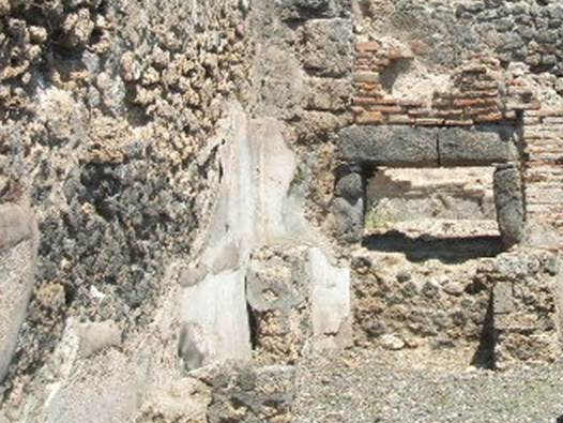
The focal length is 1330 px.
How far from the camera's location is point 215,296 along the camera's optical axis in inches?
338

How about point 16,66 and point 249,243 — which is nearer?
point 16,66

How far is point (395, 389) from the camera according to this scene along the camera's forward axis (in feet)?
28.5

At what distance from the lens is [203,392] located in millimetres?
6910

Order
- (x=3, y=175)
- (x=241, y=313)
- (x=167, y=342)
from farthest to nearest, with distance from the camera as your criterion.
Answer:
(x=241, y=313) > (x=167, y=342) > (x=3, y=175)

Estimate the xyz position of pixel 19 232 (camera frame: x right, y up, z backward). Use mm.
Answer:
(-1048, -84, -5460)

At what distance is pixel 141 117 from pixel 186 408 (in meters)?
1.55

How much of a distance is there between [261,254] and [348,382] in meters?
1.33

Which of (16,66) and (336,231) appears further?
(336,231)

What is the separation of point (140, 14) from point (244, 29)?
2707mm

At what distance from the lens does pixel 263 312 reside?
31.1 feet

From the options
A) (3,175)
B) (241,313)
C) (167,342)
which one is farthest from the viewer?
(241,313)

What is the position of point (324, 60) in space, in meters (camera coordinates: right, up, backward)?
(0.34, 1.20, -10.61)

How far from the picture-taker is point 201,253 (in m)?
8.36

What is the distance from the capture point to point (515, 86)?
1085 centimetres

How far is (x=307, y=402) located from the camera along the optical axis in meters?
8.26

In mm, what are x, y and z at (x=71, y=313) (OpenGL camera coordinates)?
(-943, -456, -6108)

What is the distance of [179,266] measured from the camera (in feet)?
25.8

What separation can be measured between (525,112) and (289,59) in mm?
1999

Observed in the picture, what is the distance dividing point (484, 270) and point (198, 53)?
9.68 ft

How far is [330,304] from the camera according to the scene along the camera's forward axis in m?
10.4

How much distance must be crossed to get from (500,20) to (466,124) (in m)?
1.01

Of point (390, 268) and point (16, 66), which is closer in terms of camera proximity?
point (16, 66)
